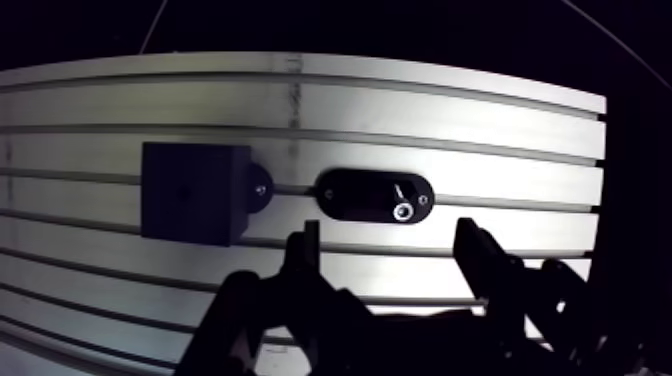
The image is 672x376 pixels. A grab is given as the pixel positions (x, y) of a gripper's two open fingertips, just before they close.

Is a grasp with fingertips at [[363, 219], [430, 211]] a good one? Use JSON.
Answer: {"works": true}

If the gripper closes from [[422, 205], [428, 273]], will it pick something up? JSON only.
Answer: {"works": false, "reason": "slips"}

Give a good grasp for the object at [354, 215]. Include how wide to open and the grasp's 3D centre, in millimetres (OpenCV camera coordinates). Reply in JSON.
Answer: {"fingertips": [[385, 238], [397, 164]], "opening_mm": 62, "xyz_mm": [58, 8, 316]}

